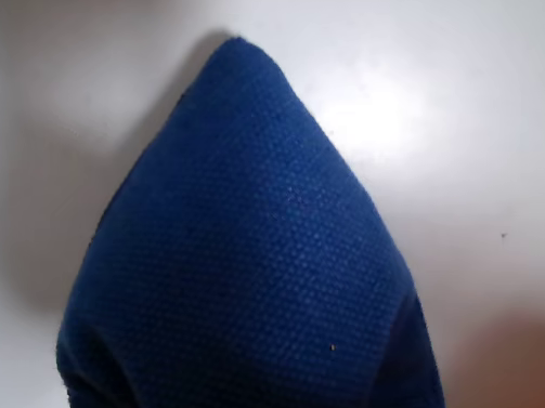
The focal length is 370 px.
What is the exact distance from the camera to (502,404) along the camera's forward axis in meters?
0.105

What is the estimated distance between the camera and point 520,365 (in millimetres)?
100

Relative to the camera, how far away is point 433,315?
94 millimetres

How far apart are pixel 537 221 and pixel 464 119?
29 millimetres

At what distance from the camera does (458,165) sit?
0.265 ft

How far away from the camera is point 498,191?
0.082 m

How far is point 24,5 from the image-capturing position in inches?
3.27

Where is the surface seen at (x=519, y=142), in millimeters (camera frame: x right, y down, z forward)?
(50, -12, 79)

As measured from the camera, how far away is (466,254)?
8.7 cm

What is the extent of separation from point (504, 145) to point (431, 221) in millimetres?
20

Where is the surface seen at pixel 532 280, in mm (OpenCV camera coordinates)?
(60, 18, 90)

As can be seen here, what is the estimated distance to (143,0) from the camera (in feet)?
0.277

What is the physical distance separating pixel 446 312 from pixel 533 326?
2.2 centimetres

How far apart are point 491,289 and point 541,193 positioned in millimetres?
24

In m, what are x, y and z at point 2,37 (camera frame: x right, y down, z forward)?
(-0.063, -0.039, 0.085)

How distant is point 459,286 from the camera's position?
0.090 meters
